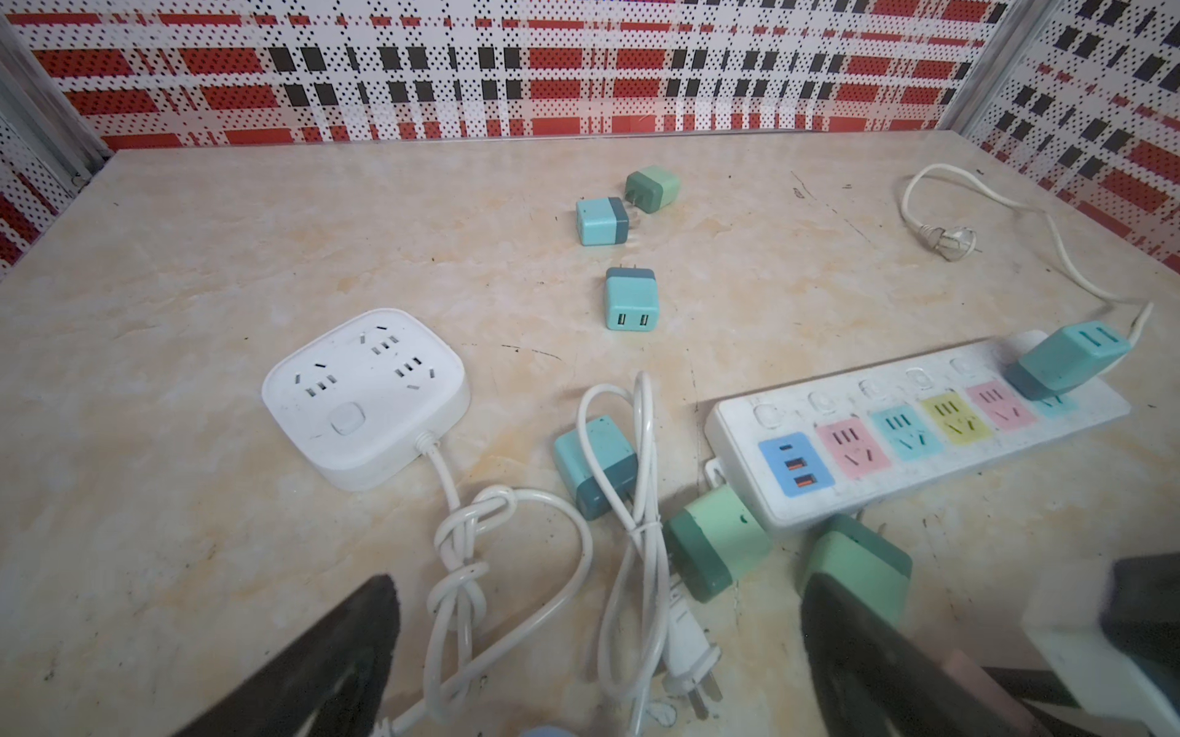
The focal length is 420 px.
- Panning which way, left or right, would bring the power strip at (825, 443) through the centre of the view before it exits?
- Right.
- Poking the power strip so it drifts away from the teal cube-shaped charger plug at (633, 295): left or right side, as the camera sees it?
- Left.
- In pixel coordinates where y counts downward from the top row, which of the power strip or the teal cube-shaped charger plug has the larger y value?
- The power strip.
